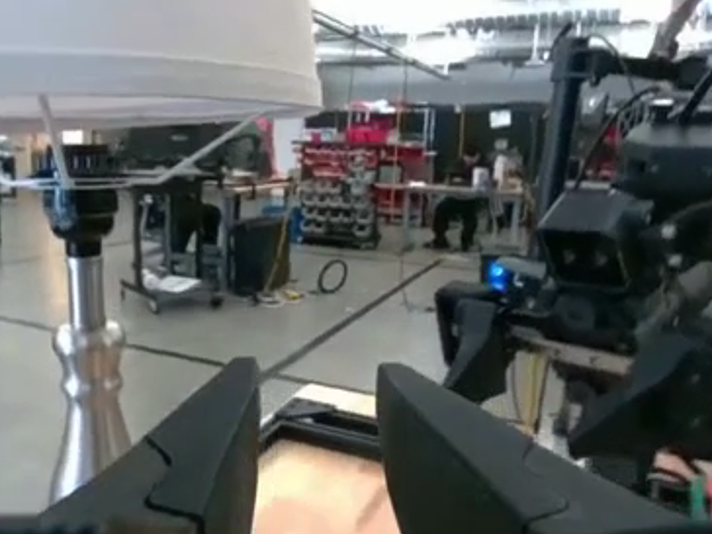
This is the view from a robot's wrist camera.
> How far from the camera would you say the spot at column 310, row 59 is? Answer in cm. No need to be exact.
29 cm
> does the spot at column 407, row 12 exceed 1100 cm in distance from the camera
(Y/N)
N
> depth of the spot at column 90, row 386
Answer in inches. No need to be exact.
13 in
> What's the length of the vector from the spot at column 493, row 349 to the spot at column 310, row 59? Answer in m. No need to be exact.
0.20 m
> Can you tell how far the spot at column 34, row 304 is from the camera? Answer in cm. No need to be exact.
401 cm
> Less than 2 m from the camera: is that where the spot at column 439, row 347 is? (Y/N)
N
